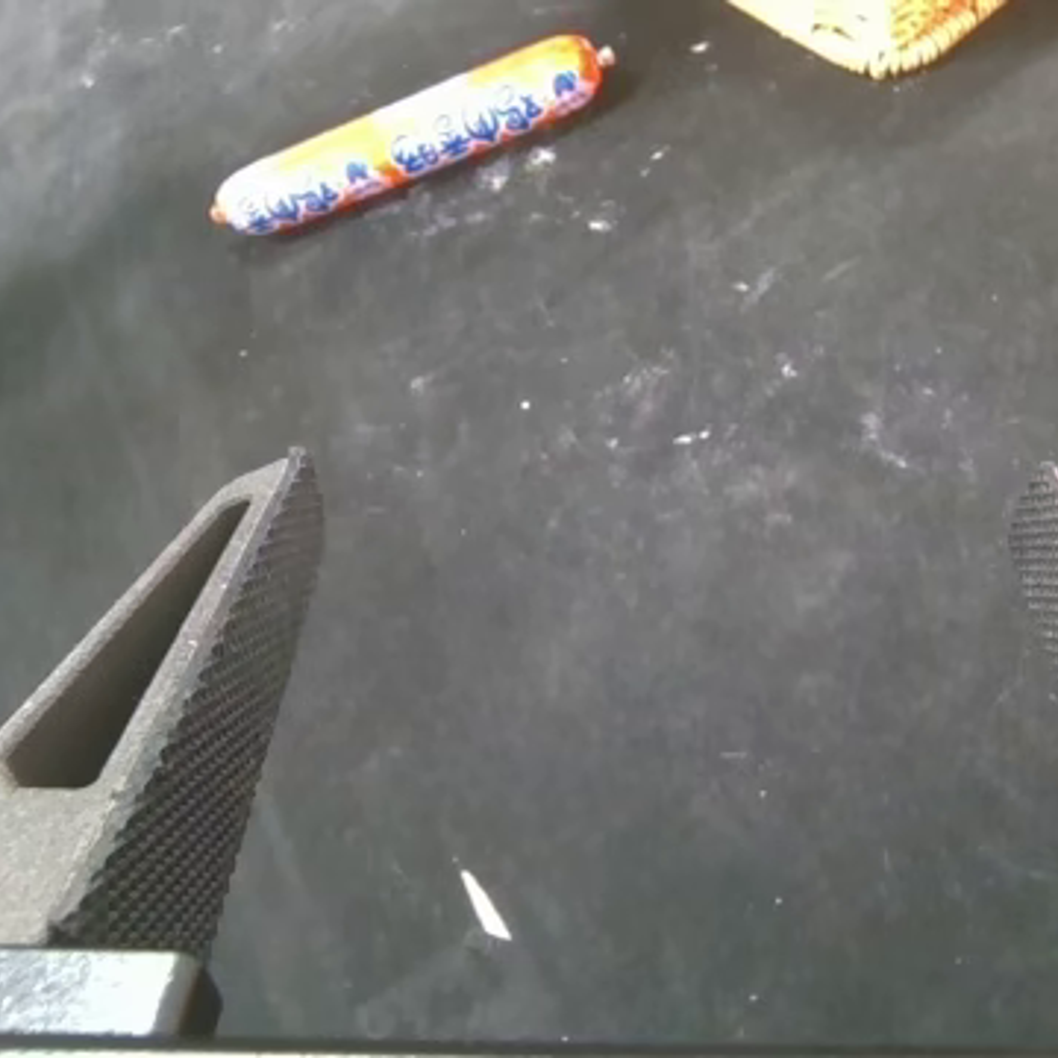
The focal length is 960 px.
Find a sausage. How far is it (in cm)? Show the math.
Pixel: (533, 86)
Endpoints: (217, 221), (612, 54)
Size in pixels = sqrt((612 - 217)^2 + (221 - 54)^2) = 429 px
Real size: about 17.6 cm
Depth = focal length * real size / size in pixels = 960 * 17.6 / 429 = 39.4 cm
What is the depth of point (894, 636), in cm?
25.1
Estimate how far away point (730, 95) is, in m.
0.356
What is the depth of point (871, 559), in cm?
26.2
